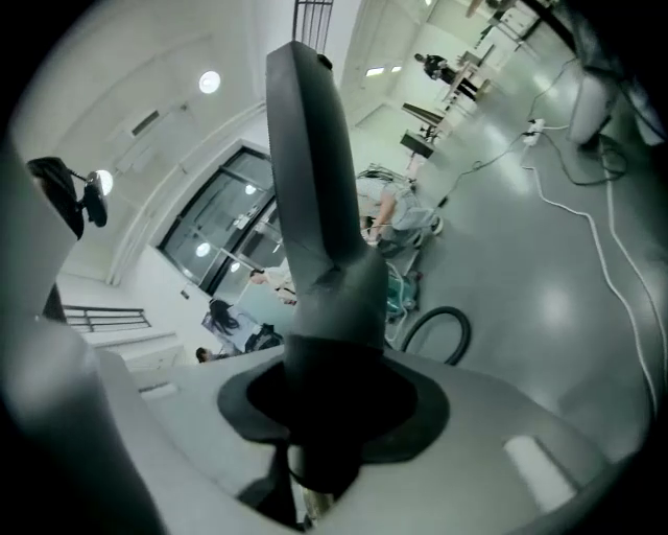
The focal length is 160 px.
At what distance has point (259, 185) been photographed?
10.676ft

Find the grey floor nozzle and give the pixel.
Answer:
[313, 178]

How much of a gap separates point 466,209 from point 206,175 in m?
4.930

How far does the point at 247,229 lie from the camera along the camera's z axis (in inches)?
115.08

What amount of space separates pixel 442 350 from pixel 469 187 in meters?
1.287

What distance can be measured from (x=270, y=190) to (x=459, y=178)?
343.3cm

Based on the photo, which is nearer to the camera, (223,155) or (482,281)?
(482,281)

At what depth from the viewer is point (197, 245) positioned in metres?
2.767

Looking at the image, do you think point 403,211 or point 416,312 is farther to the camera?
point 403,211

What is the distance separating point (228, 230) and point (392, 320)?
348.7cm

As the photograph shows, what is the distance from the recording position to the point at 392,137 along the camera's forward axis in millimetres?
3986

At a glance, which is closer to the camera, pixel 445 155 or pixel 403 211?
pixel 403 211

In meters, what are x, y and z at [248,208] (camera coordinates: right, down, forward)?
(-1.935, -1.314, 3.103)

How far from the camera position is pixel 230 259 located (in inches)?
109.70

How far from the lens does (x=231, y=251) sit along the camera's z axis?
2763 mm

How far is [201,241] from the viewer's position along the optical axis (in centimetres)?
279.7

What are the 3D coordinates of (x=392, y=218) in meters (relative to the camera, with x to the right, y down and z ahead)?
(0.450, -0.394, 1.197)

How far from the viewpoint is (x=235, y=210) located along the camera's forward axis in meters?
3.052
